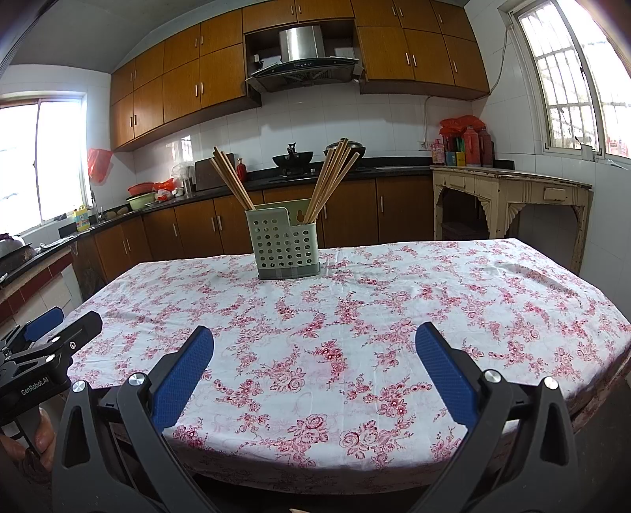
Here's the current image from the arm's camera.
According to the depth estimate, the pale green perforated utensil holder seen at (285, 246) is 459 mm from the camera.
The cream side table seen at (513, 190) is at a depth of 697 mm.
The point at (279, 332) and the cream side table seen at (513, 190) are 981 mm apart.
